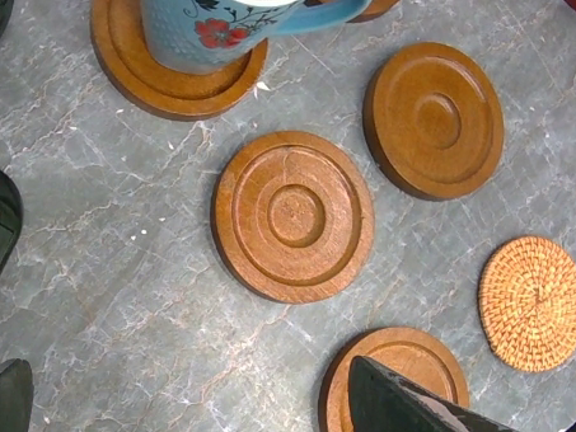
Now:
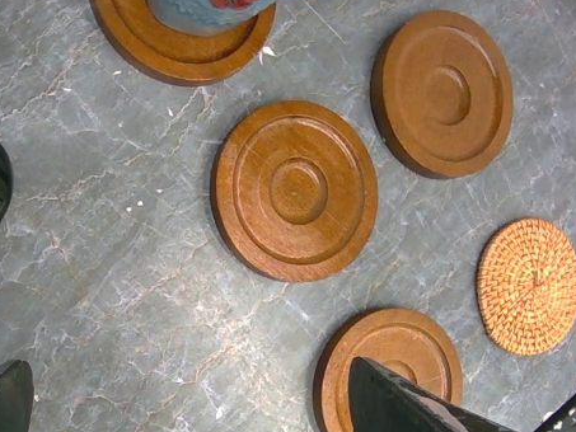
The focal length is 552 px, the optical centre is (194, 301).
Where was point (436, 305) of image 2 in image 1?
[439, 323]
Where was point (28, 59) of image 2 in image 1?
[37, 101]
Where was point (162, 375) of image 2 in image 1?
[168, 396]
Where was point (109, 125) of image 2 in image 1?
[113, 159]
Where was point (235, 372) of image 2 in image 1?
[240, 393]
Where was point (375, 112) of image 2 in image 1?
[368, 139]
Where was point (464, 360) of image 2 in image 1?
[470, 377]
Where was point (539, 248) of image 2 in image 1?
[540, 265]
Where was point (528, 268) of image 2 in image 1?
[529, 285]
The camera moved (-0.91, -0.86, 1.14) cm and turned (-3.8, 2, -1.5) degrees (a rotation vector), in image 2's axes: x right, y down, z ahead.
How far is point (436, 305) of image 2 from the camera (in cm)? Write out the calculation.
Match in image 1: (439, 323)
Lens distortion: small
Without the rotation = (439, 323) rotated by (3.8, -2, 1.5) degrees = (416, 292)
Shift in x = 416 - 436 = -20 px
Pixels from centre = 416 - 194 = 222 px
Depth = (focal length · move right - pixels from centre · move ahead) / shift = (552 · (-0.91) - 222 · 1.14) / (-20) = (-502.32 - 253.08) / (-20) = -755.4 / (-20) = 37.8 cm
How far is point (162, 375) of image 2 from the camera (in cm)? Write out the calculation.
Match in image 1: (168, 396)
Lens distortion: small
Without the rotation = (168, 396) rotated by (3.8, -2, 1.5) degrees = (147, 358)
Shift in y = 358 - 375 = -17 px
Pixels from centre = 358 - 301 = 57 px
Depth = (focal length · move down - pixels from centre · move ahead) / shift = (552 · (-0.86) - 57 · 1.14) / (-17) = (-474.72 - 64.98) / (-17) = -539.7 / (-17) = 31.7 cm
